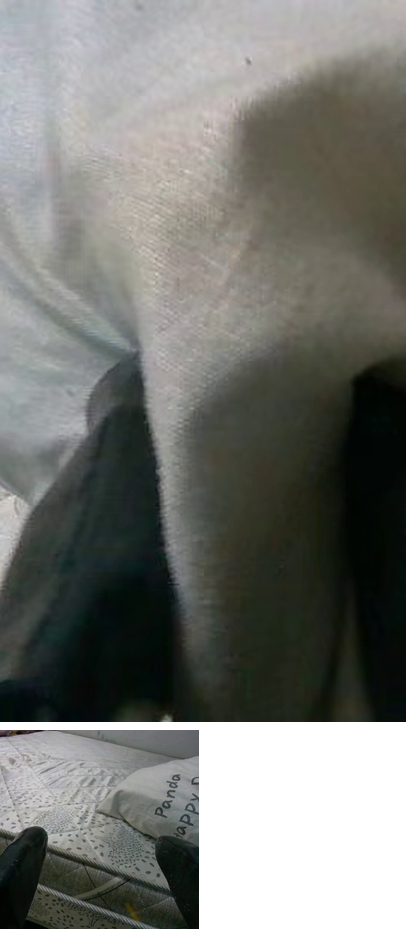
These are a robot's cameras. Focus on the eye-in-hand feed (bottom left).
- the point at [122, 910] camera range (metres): 0.276
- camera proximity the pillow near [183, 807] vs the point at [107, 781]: pillow near [183, 807]
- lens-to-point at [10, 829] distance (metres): 0.299
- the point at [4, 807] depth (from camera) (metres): 0.353
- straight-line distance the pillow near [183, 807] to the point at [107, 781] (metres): 0.360
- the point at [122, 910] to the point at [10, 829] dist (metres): 0.235
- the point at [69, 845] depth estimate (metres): 0.296
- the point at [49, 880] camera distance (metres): 0.283
